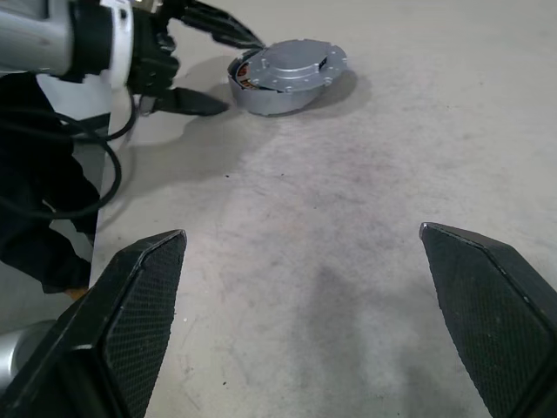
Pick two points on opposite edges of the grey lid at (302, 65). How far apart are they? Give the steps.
Physical size ≈ 8.5 cm
Edges: (249, 69), (346, 62)
Apparent size = √((346 - 249)² + (69 - 62)²) = 97 px
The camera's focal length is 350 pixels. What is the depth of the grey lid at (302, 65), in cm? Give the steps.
Distance from the camera = focal length · physical size / apparent size = 350 · 8.5 / 97 = 30.7 cm
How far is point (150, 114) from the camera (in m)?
0.34
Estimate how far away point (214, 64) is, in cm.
38.9
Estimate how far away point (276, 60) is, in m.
0.30
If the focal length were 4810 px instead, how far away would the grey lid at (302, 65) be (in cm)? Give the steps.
Distance from the camera = focal length · physical size / apparent size = 4810 · 8.5 / 97 = 421.5 cm
